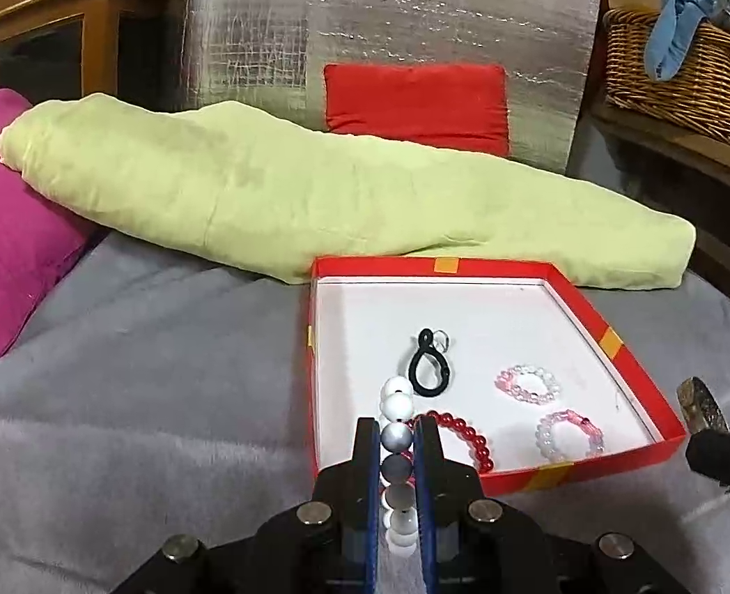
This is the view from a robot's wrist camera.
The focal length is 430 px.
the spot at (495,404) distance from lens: 11.5 inches.
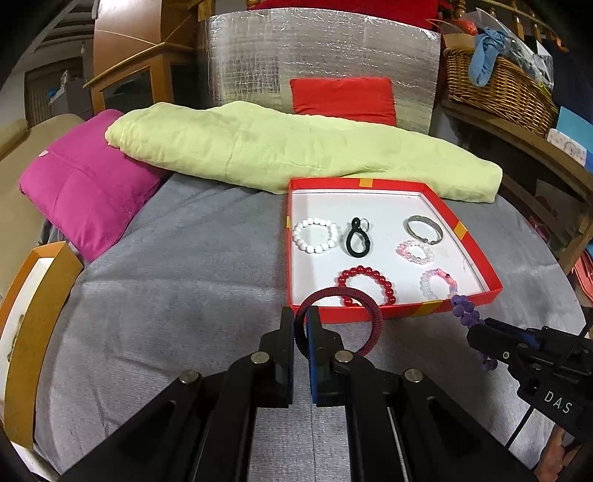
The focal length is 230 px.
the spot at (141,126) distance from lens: 11.6 inches.
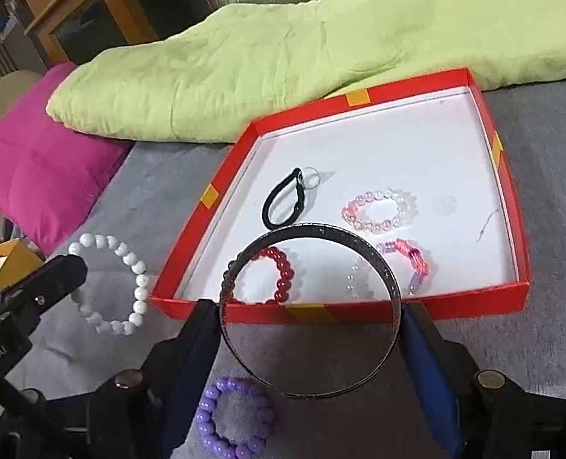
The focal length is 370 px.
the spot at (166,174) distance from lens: 19.7 inches.
